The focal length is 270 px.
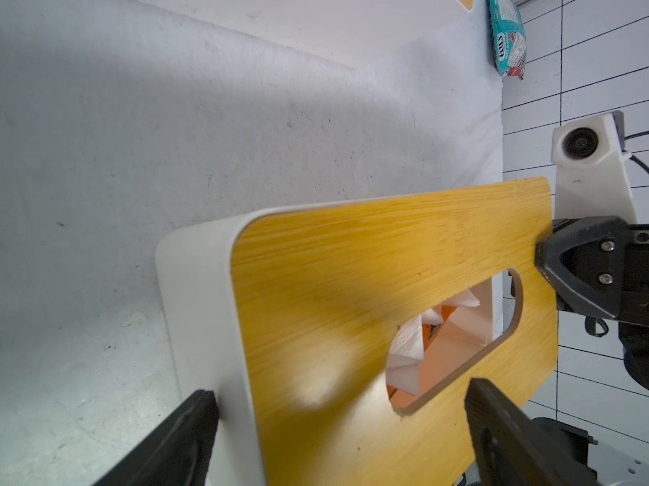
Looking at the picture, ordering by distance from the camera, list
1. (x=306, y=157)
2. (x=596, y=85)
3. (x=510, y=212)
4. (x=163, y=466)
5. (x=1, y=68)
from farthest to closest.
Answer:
(x=596, y=85), (x=306, y=157), (x=510, y=212), (x=1, y=68), (x=163, y=466)

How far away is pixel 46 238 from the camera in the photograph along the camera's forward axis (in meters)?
0.11

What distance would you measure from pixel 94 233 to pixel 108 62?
0.236ft

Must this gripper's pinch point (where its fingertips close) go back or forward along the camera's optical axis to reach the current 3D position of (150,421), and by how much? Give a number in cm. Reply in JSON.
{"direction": "forward", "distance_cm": 4.1}

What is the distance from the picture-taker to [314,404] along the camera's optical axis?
0.09m

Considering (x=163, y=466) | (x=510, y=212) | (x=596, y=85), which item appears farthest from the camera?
(x=596, y=85)

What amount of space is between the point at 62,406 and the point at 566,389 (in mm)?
804

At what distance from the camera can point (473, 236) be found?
141mm

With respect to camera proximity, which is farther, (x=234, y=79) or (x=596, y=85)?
(x=596, y=85)

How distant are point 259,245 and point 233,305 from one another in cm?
1.7

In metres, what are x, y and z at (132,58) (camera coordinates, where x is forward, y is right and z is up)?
(0.129, -0.090, 0.081)

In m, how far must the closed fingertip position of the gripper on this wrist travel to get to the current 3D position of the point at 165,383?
0.10

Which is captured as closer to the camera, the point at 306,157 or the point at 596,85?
the point at 306,157

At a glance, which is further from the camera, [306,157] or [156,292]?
[306,157]

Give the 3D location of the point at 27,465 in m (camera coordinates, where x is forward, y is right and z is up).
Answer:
(0.107, -0.116, -0.081)

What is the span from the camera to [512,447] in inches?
2.56

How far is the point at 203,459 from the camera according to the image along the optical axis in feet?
0.30

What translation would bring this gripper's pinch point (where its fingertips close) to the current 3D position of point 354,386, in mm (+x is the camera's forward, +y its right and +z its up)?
(2, 10, 3)

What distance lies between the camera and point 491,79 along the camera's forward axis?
1.708 ft

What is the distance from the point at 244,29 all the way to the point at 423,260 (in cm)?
15.9

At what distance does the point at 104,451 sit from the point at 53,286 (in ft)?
0.24

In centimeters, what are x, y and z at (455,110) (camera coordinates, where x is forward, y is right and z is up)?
(40.0, 19.2, 18.2)

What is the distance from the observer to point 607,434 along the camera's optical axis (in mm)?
532

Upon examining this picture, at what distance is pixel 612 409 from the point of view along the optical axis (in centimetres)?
52.3

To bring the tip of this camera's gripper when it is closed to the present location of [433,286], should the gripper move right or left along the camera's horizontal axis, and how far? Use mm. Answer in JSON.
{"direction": "right", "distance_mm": 49}

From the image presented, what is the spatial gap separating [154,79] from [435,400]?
7.74 inches

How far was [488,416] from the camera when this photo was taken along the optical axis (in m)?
0.07
